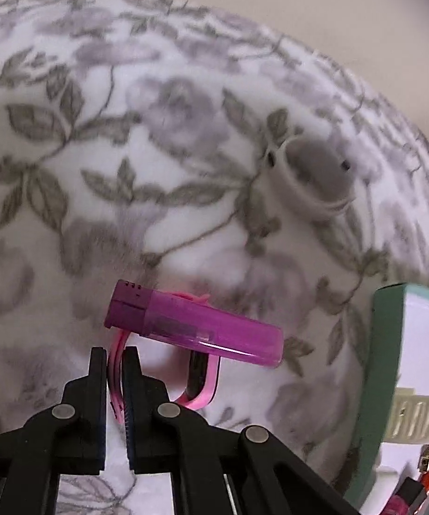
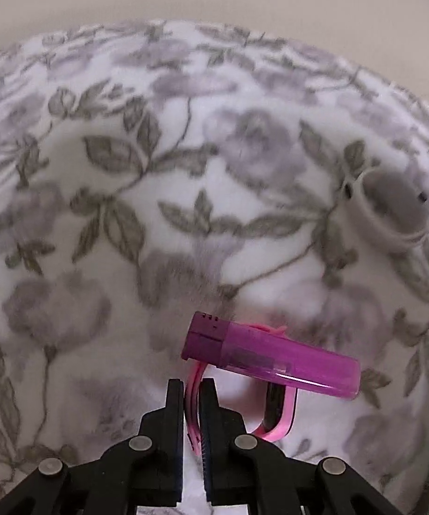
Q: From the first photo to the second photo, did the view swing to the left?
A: yes
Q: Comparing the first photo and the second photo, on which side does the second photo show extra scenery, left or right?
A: left
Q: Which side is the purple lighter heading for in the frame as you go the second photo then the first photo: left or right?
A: left
